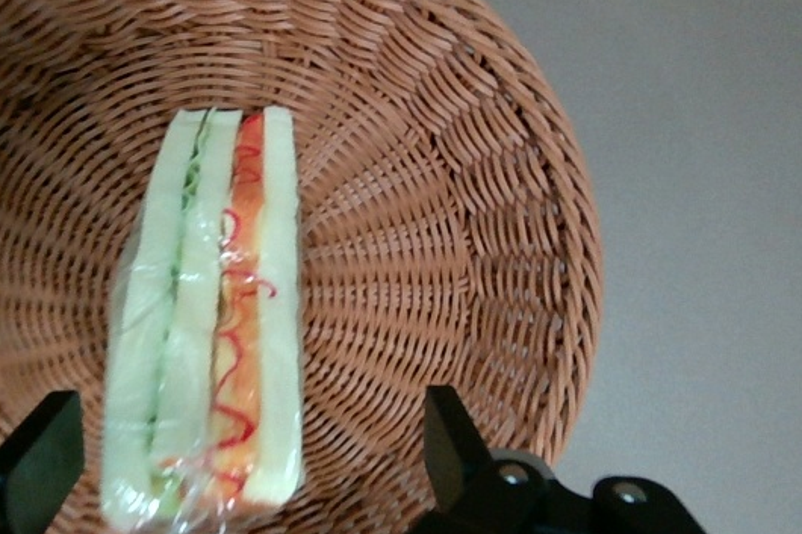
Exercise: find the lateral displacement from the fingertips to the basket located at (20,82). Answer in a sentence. To be in line with the basket, the fingertips should slide 11.2 centimetres left.
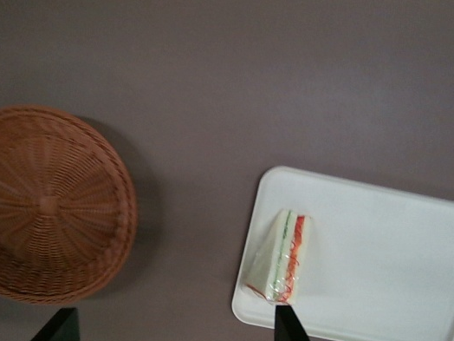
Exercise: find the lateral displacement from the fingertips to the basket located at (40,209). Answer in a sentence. To be in line with the basket, the fingertips should slide 26.5 centimetres left.
